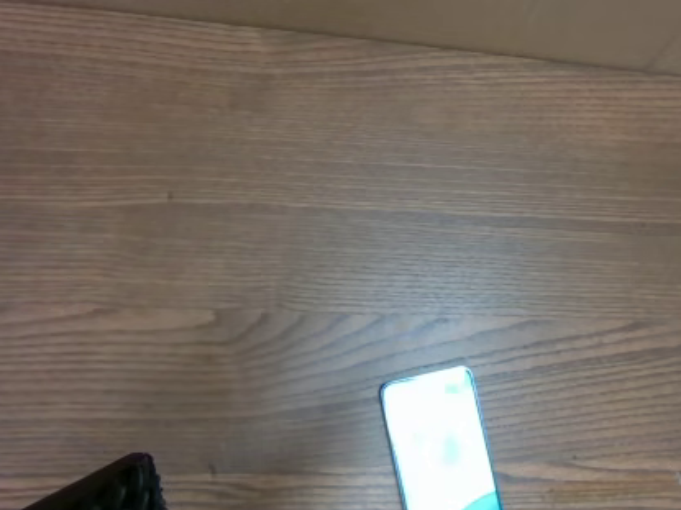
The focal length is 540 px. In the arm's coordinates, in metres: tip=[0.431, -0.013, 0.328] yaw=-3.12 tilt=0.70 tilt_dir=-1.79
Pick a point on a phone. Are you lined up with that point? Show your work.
Phone: pixel (430, 407)
Going straight down, the gripper lands at: (331, 428)
Error right in the picture: about 0.077 m
Error up in the picture: about 0.016 m
Picture right, in the arm's axes = (cos(yaw), sin(yaw)) = (cos(-3.12), sin(-3.12)) = (-1.000, -0.022)
Picture up, in the arm's axes = (-sin(yaw), cos(yaw)) = (0.022, -1.000)
Move = error right * picture right + error up * picture up = 0.077 * (-1.000, -0.022) + 0.016 * (0.022, -1.000) = (-0.077, -0.018) m
New position = tip + move = (0.431, -0.013) + (-0.077, -0.018) = (0.354, -0.031) m
Length of the move = sqrt((-0.077)^2 + (-0.018)^2) = 0.079 m
Lined up (within 0.02 m)? 0.079 >= 0.02, so no
